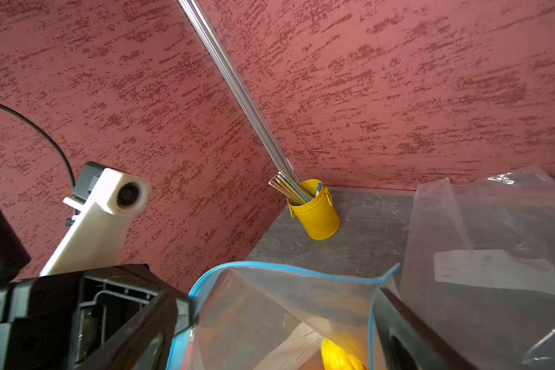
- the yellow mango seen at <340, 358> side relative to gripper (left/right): right
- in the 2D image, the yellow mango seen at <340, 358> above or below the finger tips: below
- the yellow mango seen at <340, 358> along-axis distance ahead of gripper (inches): 2
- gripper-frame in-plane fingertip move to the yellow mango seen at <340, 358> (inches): right by 3; down by 6
